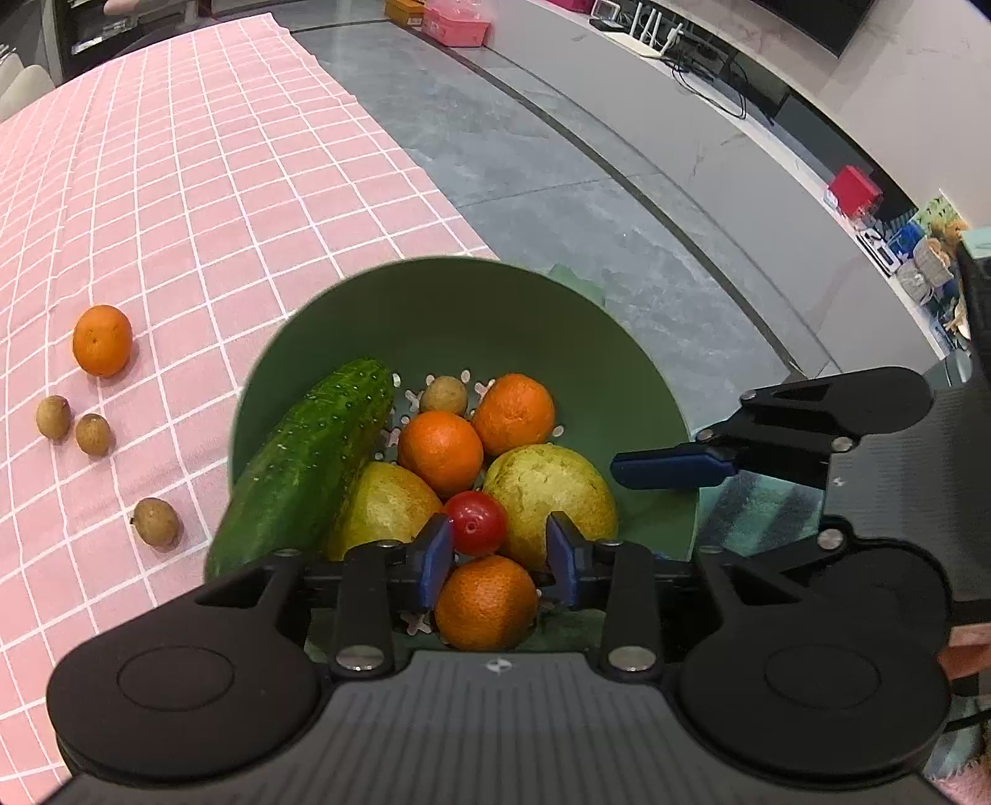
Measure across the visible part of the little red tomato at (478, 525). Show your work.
True span: about 2.8 cm
Endpoints: (469, 490), (486, 557)
Span in pixels = sqrt((486 - 469)^2 + (557 - 490)^2) = 69 px
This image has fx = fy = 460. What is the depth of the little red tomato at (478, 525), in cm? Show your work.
Depth = focal length * true span / span in pixels = 460 * 2.8 / 69 = 18.7 cm
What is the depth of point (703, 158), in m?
1.121
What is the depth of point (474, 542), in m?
0.179
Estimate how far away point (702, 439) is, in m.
0.172
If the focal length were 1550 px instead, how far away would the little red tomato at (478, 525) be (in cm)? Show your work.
Depth = focal length * true span / span in pixels = 1550 * 2.8 / 69 = 62.9 cm
